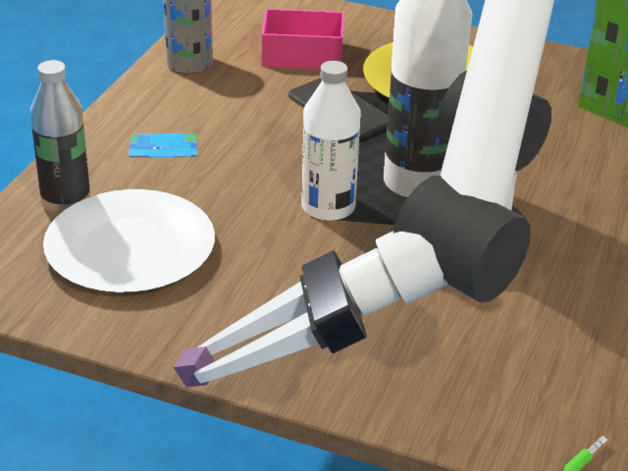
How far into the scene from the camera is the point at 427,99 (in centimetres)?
148.8

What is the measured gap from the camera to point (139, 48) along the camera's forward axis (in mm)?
3176

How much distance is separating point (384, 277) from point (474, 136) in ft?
0.50

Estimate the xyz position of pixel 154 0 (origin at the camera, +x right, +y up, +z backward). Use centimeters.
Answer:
(-42.1, 62.1, -338.7)

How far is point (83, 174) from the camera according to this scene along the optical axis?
1.51m

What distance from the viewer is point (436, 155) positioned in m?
1.54

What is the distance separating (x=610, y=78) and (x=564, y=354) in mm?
500

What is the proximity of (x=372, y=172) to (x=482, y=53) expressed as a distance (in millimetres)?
436

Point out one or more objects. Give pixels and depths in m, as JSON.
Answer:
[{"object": "cube", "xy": [192, 365], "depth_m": 1.160}]

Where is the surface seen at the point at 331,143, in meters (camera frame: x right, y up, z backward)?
(0.020, 0.105, -1.468)

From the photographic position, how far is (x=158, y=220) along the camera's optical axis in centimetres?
151.7

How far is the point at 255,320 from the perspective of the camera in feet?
3.89

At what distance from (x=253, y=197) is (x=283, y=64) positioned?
1.064 feet

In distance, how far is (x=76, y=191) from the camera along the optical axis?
59.70 inches

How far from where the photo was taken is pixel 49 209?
1530mm

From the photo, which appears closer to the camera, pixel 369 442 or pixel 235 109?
pixel 369 442

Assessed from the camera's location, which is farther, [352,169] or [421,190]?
[352,169]

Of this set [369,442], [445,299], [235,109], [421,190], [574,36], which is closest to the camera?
[421,190]
